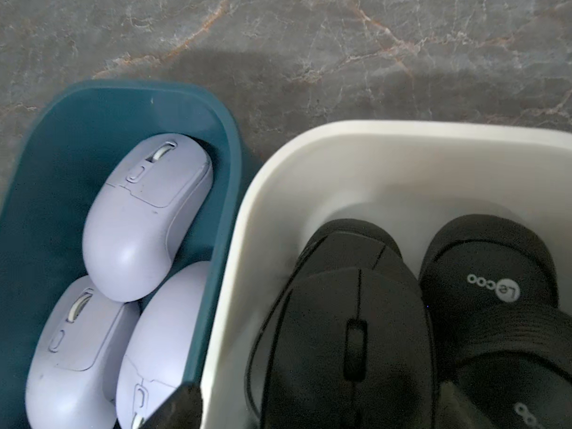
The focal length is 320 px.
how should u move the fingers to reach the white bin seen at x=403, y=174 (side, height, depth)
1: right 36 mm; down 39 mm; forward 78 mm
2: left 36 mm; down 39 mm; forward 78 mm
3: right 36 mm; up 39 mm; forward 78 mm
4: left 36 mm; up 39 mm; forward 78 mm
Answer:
3: right 36 mm; up 39 mm; forward 78 mm
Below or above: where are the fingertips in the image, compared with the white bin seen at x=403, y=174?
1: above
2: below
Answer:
2: below
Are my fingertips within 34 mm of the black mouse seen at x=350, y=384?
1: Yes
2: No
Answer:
1: Yes
